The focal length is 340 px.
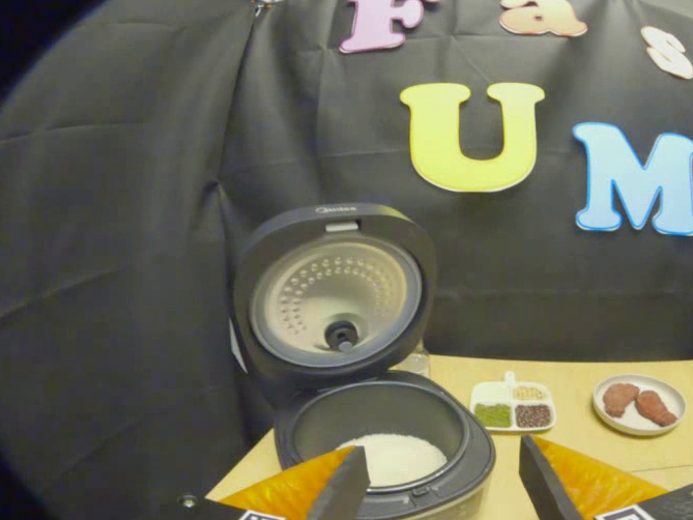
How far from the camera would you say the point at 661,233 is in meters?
0.560

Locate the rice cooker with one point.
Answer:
[384,483]

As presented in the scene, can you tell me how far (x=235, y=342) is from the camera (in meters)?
0.963

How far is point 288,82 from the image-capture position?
0.882m

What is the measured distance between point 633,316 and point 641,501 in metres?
0.866

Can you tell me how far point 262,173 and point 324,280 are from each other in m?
0.628

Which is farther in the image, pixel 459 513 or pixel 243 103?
pixel 243 103

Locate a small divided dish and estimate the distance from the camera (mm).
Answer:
[514, 407], 520 mm

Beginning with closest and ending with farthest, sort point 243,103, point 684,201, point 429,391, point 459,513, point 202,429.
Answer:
point 459,513, point 429,391, point 684,201, point 202,429, point 243,103

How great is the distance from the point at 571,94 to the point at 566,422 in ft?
2.900

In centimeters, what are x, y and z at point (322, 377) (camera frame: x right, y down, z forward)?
(-4.1, 18.3, 43.8)

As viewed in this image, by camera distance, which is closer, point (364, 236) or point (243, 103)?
point (364, 236)

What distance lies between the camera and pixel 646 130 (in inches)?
20.95

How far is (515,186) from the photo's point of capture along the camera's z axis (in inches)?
27.39

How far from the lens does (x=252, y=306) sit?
378 mm

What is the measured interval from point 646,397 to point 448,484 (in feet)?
1.780

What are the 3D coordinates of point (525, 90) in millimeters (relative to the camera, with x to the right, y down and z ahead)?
(407, -509, 650)

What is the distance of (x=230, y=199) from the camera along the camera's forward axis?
94.4 centimetres

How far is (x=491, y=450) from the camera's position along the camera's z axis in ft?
0.899
